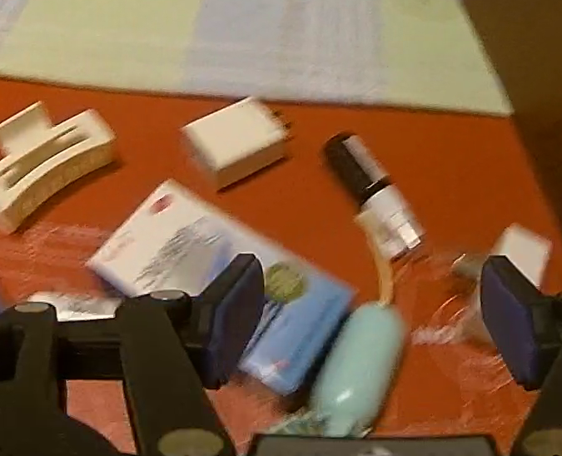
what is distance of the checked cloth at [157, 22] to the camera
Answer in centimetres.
45.6
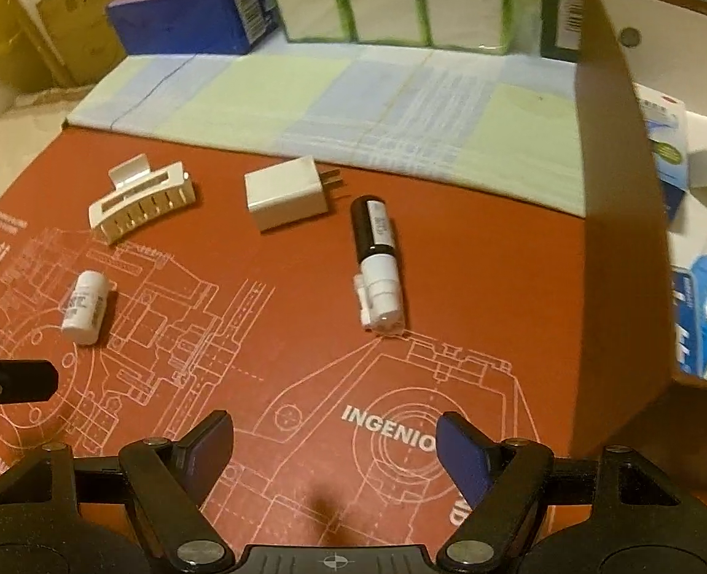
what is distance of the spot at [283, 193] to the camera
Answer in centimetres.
29.8
